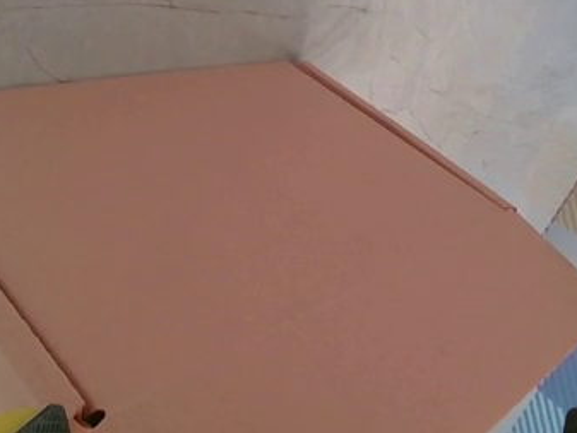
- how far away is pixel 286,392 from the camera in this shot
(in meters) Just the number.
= 0.129
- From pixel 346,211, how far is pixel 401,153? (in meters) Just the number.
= 0.044
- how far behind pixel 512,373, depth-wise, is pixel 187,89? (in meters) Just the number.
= 0.055
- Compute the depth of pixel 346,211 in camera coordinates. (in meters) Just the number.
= 0.181
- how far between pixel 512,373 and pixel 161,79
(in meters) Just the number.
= 0.132
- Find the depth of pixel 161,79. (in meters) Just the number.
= 0.208
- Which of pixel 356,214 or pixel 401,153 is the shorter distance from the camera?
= pixel 356,214
